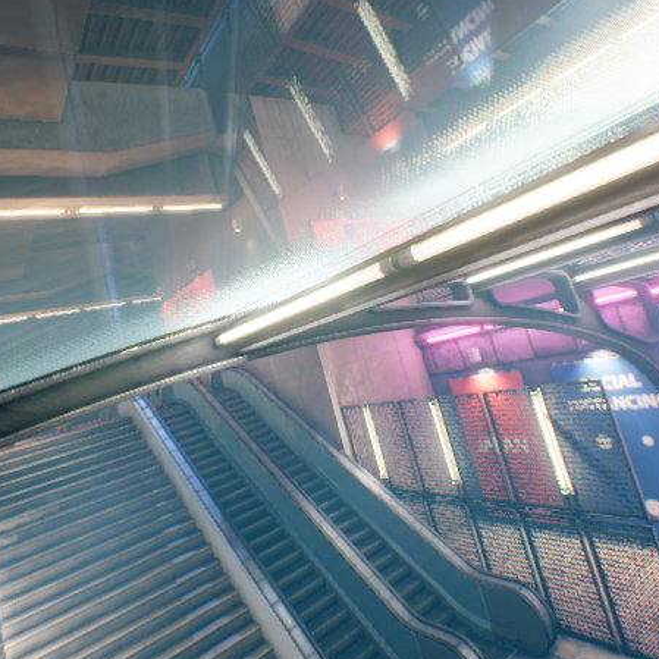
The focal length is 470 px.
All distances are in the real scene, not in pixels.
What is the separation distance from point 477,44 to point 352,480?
12809 mm

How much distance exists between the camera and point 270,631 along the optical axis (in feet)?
30.9

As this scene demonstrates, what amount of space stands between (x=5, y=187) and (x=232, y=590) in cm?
1113

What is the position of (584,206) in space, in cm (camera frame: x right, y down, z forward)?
(100, -50, 185)

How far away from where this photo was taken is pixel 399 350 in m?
16.1

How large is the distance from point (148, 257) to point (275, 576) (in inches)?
783

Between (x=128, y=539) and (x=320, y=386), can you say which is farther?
(x=320, y=386)

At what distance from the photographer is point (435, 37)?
12.8 m

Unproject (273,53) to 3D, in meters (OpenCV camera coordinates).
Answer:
(-1.67, -8.19, 13.15)

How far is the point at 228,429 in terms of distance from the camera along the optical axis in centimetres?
1414

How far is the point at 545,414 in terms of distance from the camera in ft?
29.9

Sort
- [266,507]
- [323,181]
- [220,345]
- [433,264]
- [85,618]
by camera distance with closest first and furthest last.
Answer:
[433,264], [220,345], [85,618], [266,507], [323,181]

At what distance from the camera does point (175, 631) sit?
373 inches

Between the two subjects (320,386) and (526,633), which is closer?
(526,633)

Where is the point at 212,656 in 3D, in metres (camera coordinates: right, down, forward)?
(-2.17, 5.91, 9.08)

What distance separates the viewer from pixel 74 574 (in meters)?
10.1

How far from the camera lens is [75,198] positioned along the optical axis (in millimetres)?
12540

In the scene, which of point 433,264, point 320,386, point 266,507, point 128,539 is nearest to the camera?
point 433,264

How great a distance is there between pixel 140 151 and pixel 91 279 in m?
14.8

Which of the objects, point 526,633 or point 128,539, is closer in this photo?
point 526,633

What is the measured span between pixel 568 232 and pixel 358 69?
1584 cm

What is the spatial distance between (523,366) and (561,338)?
57.2 inches

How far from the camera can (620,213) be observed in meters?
1.69
